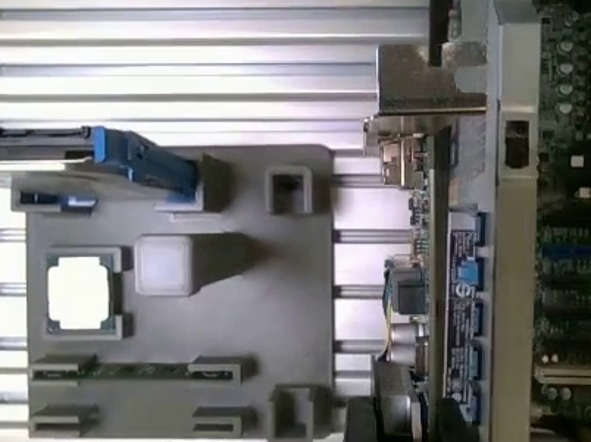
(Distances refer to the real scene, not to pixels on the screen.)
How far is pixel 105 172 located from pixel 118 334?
0.163 meters

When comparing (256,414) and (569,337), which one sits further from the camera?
(256,414)

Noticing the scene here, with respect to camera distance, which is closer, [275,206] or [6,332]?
[275,206]

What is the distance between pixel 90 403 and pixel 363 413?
33.6 centimetres

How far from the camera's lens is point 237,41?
0.425 metres

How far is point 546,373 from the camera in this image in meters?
0.359

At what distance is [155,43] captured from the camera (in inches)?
17.08

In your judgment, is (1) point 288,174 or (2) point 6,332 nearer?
(1) point 288,174

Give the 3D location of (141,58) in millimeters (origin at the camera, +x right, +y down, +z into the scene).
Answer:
(-110, -118, 435)

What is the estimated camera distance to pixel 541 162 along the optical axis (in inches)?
14.66

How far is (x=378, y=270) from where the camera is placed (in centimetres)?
40.8

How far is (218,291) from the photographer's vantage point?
41.6cm

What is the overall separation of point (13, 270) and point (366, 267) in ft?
0.843

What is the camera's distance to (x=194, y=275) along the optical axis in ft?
0.915

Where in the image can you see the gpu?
(427, 263)

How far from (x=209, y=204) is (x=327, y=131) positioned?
9.8 cm

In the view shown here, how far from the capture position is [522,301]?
0.748ft

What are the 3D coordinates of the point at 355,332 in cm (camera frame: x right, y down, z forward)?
(4.3, 8.0, 41.0)
